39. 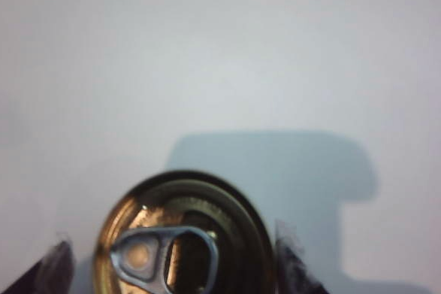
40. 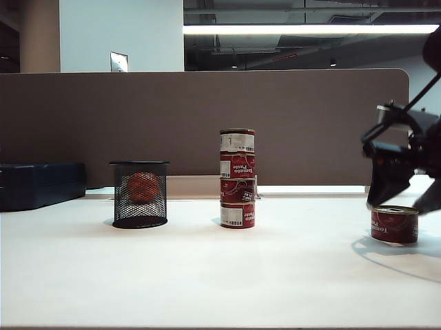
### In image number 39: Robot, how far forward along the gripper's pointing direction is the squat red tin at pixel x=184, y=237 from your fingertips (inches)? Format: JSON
{"answer_in": 0.2}

